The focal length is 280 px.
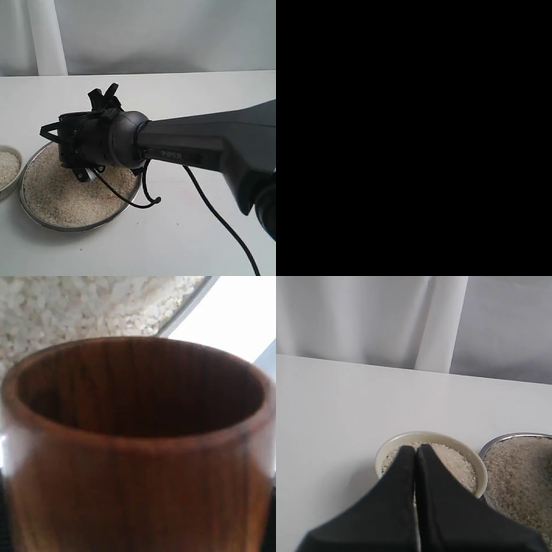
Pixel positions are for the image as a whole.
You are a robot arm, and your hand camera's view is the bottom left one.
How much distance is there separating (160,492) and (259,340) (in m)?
0.332

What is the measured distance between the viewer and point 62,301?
0.320 ft

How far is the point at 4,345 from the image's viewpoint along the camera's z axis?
0.321 ft

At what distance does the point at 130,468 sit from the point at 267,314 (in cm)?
29.7

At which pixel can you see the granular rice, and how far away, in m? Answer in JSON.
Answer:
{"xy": [62, 316], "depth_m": 0.101}

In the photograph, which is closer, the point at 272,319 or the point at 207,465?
the point at 207,465

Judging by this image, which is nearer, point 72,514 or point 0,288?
point 72,514

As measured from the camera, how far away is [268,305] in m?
0.278

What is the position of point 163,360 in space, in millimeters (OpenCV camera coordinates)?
(10, -21, 111)

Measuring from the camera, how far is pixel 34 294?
0.295 ft

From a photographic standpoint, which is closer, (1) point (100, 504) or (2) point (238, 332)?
(1) point (100, 504)

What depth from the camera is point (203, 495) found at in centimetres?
6.2

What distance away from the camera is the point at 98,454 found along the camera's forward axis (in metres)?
0.057

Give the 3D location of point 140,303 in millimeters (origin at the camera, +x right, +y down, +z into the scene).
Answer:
(1, -48, 121)

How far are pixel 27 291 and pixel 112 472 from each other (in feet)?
0.217

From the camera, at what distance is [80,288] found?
0.319ft

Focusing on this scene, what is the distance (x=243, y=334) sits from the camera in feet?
0.970
